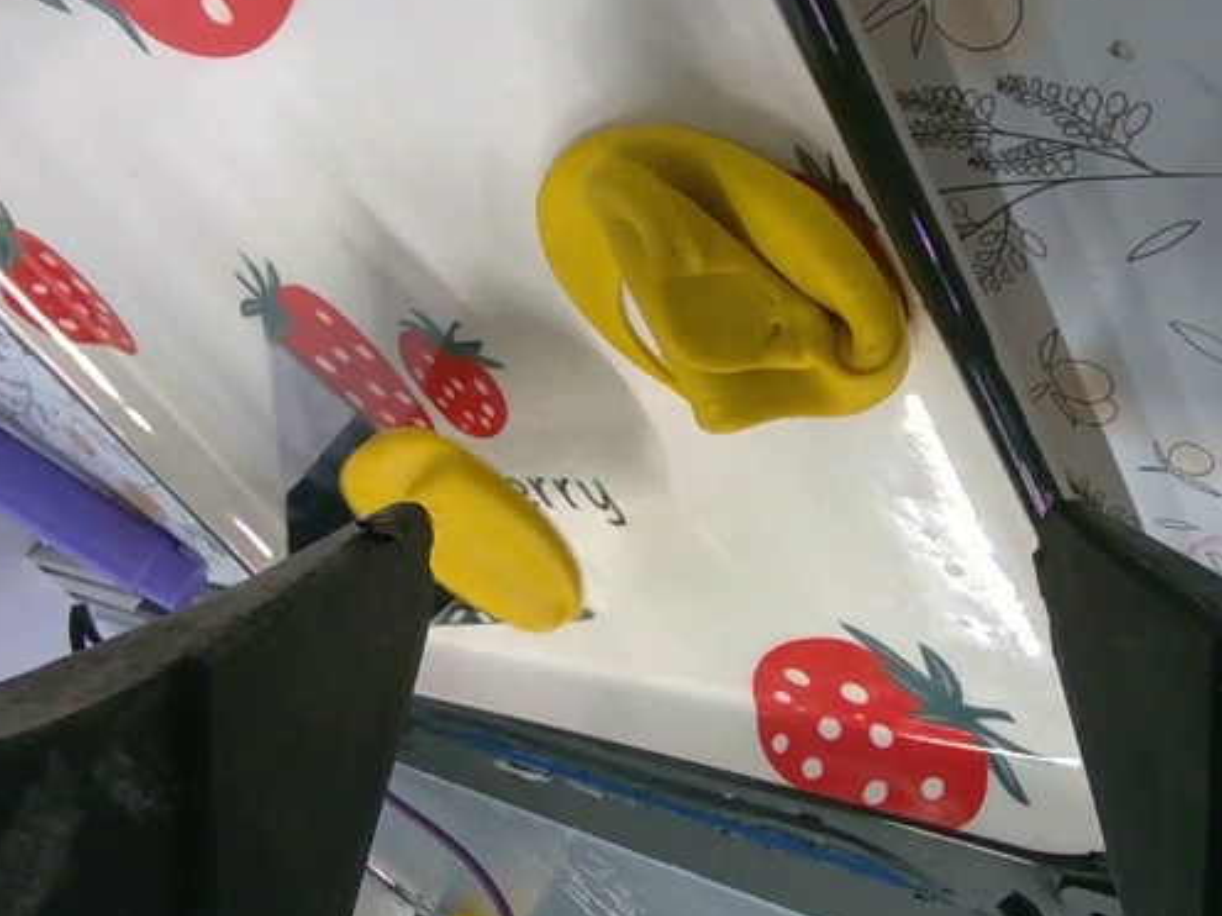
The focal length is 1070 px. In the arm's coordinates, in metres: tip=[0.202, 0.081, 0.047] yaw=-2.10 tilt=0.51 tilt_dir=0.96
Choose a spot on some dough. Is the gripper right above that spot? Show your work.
Dough: at (734, 277)
Spot straight below the gripper: (805, 415)
Error right in the image: about -0.013 m
Error up in the image: about 0.020 m
Image right, in the arm's axes = (cos(yaw), sin(yaw)) = (cos(-2.10), sin(-2.10)) = (-0.505, -0.863)
Image up, in the arm's axes = (-sin(yaw), cos(yaw)) = (0.863, -0.505)
Move = error right * image right + error up * image up = -0.013 * (-0.505, -0.863) + 0.020 * (0.863, -0.505) = (0.024, 0.001) m
Goal = tip + move = (0.202, 0.081) + (0.024, 0.001) = (0.226, 0.082) m
Distance to move = sqrt(0.024^2 + 0.001^2) = 0.024 m
Lined up (within 0.02 m)? 0.024 >= 0.02, so no
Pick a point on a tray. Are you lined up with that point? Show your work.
Tray: at (425, 104)
Spot straight below the gripper: (805, 415)
Error right in the image: about -0.086 m
Error up in the image: about 0.017 m
Image right, in the arm's axes = (cos(yaw), sin(yaw)) = (cos(-2.10), sin(-2.10)) = (-0.505, -0.863)
Image up, in the arm's axes = (-sin(yaw), cos(yaw)) = (0.863, -0.505)
Move = error right * image right + error up * image up = -0.086 * (-0.505, -0.863) + 0.017 * (0.863, -0.505) = (0.058, 0.066) m
Goal = tip + move = (0.202, 0.081) + (0.058, 0.066) = (0.260, 0.147) m
Distance to move = sqrt(0.058^2 + 0.066^2) = 0.088 m
Lined up (within 0.02 m)? 0.088 >= 0.02, so no
